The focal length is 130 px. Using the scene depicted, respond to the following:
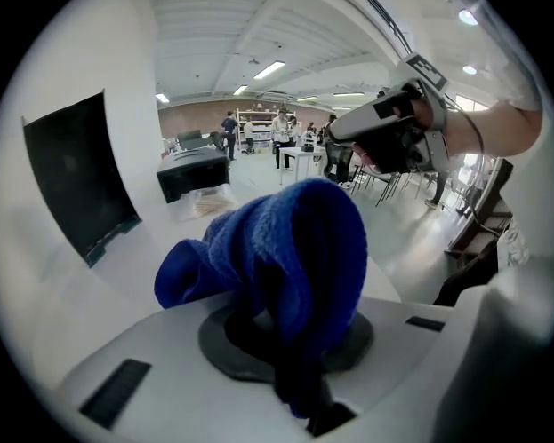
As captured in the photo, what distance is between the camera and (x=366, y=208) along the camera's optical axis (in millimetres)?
1838

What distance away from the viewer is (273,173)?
328.4 cm

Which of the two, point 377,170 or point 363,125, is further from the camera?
point 377,170

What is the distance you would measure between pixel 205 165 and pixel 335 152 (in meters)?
2.198

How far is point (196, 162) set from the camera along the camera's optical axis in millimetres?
238

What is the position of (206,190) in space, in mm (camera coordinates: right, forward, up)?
(-130, 229, 57)

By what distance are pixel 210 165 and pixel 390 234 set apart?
200.5cm

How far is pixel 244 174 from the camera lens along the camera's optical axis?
328.3 cm

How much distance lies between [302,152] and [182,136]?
9.811 ft

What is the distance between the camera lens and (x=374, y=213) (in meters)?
1.744

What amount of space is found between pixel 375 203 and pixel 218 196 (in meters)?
2.484

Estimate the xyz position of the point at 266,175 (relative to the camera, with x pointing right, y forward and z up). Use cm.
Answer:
(-26.5, 320.6, 114.7)

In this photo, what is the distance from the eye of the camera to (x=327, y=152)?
203.8 cm

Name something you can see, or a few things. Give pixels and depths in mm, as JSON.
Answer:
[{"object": "cloth", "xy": [287, 250], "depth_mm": 55}]

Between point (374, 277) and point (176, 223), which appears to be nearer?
point (374, 277)

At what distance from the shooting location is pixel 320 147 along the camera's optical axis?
231.3 cm

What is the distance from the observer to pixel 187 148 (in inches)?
110.18

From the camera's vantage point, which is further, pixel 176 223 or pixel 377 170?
pixel 176 223
